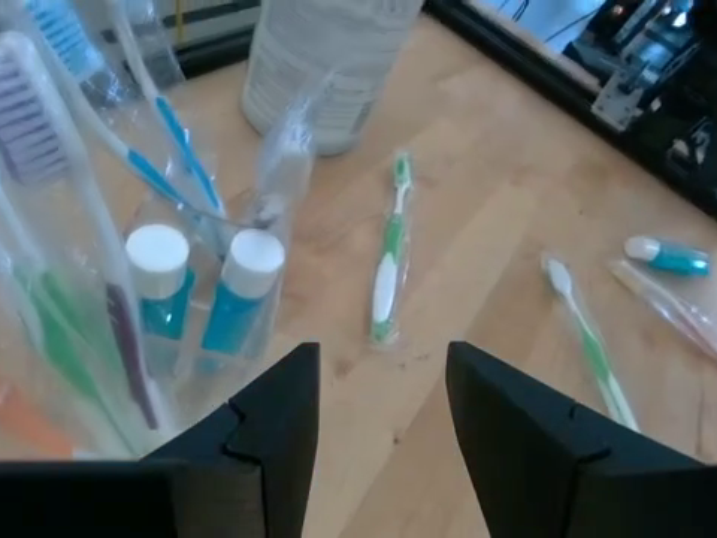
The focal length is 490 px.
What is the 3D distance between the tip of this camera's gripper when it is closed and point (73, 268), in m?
0.091

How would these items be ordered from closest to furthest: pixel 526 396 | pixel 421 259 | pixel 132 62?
pixel 526 396 < pixel 132 62 < pixel 421 259

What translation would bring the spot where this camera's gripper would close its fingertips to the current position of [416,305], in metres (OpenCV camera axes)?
(0.035, 0.006, 0.233)

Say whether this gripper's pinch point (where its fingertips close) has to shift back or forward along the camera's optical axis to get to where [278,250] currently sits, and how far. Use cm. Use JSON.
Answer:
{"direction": "forward", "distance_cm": 9.2}

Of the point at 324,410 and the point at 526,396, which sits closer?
the point at 526,396

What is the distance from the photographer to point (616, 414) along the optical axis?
1.131ft

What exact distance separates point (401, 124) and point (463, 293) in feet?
0.638

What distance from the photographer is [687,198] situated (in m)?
0.621

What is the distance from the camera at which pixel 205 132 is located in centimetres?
36.5

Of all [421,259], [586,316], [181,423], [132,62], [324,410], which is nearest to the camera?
[132,62]

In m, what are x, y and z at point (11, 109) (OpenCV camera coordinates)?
(-0.073, -0.033, 0.098)

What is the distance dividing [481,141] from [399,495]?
0.378 metres

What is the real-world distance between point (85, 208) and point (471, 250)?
32.5cm

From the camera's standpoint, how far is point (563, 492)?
0.204 ft

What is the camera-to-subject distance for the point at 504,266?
405 millimetres

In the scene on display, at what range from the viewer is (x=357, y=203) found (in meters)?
0.381

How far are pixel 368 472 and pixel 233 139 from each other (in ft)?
0.851

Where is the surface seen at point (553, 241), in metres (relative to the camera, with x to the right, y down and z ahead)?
(0.180, -0.025, 0.455)

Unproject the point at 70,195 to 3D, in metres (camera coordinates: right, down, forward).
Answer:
(-0.073, -0.019, 0.119)

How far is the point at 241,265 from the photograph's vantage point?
0.192 m

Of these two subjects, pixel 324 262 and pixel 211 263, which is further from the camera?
pixel 324 262

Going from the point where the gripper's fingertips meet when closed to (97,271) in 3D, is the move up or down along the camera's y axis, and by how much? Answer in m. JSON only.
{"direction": "up", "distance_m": 0.019}

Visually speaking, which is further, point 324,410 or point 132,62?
point 324,410

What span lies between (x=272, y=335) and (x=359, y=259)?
9.4cm

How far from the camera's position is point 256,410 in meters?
0.071

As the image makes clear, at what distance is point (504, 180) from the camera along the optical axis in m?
0.485

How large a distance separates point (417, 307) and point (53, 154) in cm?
26.5
